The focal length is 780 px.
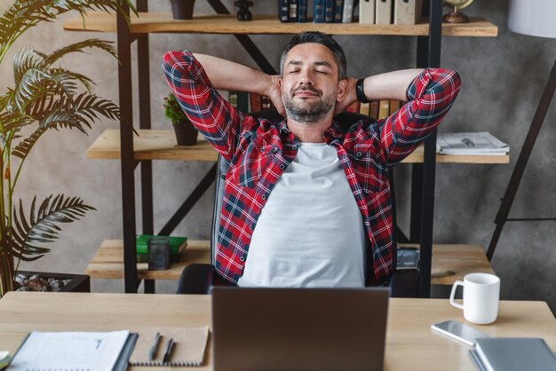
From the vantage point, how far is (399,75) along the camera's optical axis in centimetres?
245

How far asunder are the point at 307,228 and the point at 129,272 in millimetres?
1094

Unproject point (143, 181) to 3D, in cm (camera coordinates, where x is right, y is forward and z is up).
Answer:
(-59, 342, 2)

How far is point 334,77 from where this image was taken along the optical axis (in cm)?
244

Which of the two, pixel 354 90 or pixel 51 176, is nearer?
pixel 354 90

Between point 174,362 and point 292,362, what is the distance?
0.27 m

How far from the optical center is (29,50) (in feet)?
8.60

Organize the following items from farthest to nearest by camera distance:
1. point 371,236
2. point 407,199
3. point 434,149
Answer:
point 407,199, point 434,149, point 371,236

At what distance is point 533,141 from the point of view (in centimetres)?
314

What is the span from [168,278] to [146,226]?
0.43 meters

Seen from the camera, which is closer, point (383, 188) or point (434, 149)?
point (383, 188)

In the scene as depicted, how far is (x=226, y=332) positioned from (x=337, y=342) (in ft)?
0.65

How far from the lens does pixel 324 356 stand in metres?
1.41

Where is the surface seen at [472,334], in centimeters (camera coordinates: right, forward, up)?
(41, 166, -32)

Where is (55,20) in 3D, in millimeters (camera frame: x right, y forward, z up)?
(-949, 3336, 703)

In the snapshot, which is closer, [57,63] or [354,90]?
[354,90]

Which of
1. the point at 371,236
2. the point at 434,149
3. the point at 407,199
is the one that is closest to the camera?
the point at 371,236

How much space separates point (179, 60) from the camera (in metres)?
2.41

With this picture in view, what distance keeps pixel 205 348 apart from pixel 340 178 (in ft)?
2.96

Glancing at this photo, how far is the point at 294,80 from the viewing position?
2.40 metres

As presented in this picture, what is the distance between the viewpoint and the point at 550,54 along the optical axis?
3348 mm

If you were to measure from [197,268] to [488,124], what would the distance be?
1.75m

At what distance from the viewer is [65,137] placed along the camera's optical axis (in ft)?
11.4
